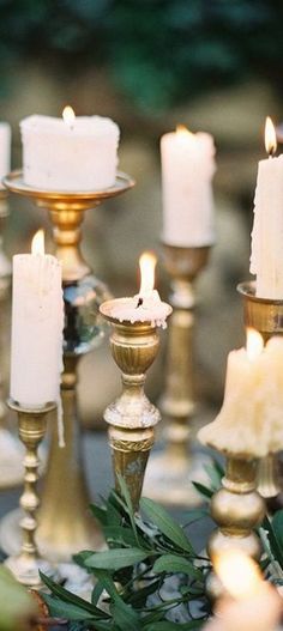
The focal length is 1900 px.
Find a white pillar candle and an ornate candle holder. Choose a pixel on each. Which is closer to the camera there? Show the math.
White pillar candle: pixel (36, 329), depth ~ 154.6 cm
Ornate candle holder: pixel (179, 387), depth ~ 194.4 cm
Comparison: 154.6 < 194.4
Closer: white pillar candle
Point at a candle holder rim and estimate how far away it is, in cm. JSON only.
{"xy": [127, 322], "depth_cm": 145.1}
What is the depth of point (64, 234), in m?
1.694
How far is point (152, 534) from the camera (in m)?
1.526
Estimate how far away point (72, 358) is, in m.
1.692
